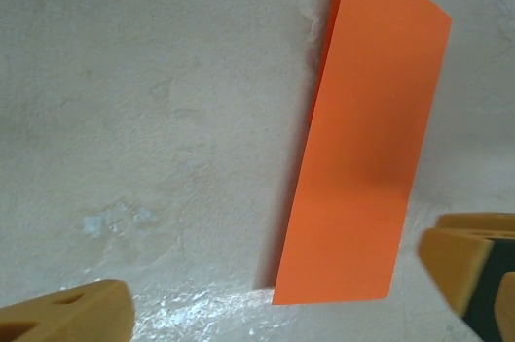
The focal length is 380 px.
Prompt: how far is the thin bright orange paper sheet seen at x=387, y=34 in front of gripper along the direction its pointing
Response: 17.2cm

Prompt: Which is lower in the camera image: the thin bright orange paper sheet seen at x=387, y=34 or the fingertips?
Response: the fingertips

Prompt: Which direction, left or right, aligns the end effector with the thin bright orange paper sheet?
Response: right

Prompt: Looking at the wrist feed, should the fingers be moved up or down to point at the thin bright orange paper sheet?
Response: up

